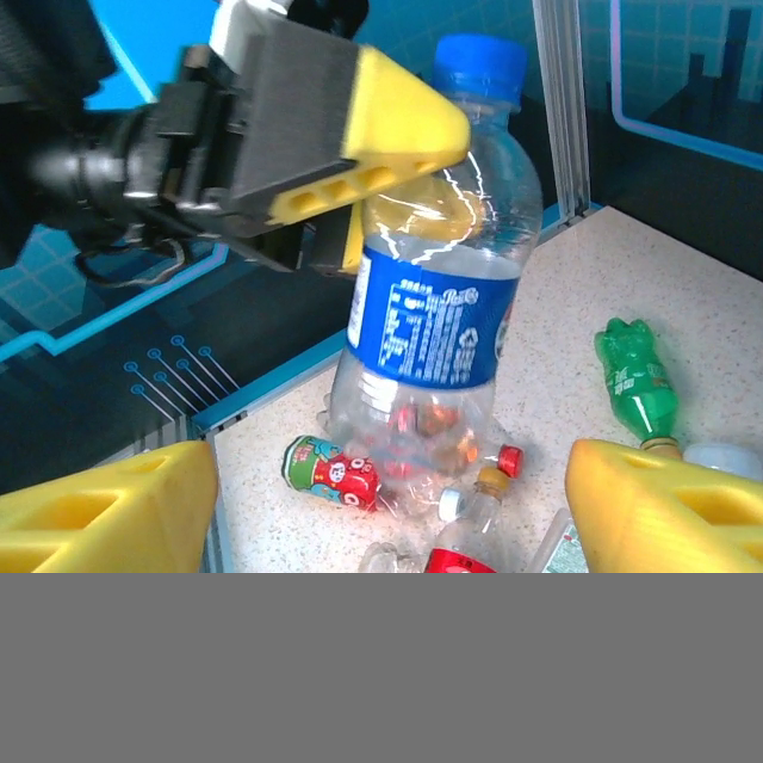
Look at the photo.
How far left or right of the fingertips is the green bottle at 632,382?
24.2 cm right

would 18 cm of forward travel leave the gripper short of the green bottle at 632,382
Yes

